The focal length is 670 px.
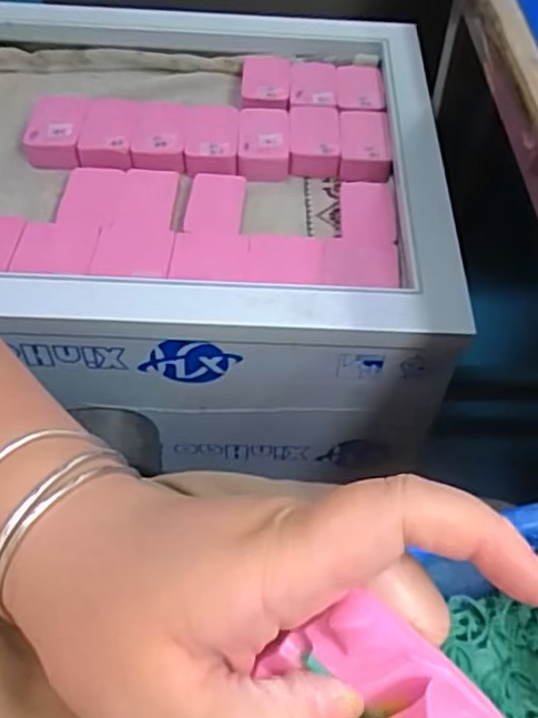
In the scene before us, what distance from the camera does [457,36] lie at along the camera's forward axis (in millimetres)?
515

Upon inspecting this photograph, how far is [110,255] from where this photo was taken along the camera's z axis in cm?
52.9

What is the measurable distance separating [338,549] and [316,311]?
1.023 ft

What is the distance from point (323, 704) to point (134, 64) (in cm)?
65.5

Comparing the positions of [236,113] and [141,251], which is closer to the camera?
[141,251]

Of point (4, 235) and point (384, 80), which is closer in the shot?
point (4, 235)

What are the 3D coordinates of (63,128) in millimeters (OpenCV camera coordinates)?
(-179, -202, 578)

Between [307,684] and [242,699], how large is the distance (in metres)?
0.017

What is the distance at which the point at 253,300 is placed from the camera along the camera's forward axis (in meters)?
0.463

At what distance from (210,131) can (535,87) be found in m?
0.304

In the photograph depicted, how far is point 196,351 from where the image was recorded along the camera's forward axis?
1.569 ft

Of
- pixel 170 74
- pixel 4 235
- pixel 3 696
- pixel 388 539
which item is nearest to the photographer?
pixel 388 539

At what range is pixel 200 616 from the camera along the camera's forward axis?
0.162 metres

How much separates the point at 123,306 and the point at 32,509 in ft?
0.866

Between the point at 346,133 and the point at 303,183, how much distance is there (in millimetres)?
65

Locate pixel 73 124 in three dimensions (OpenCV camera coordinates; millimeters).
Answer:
(-172, -206, 581)

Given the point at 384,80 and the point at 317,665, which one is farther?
the point at 384,80

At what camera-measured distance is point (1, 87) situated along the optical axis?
2.183ft

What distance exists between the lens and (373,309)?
0.463 metres

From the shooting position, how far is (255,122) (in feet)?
1.943

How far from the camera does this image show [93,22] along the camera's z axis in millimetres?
661

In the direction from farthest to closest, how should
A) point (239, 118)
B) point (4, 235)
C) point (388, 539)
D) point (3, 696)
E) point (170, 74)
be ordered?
point (170, 74)
point (239, 118)
point (4, 235)
point (3, 696)
point (388, 539)

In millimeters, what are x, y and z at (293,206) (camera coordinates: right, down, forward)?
(21, -134, 580)
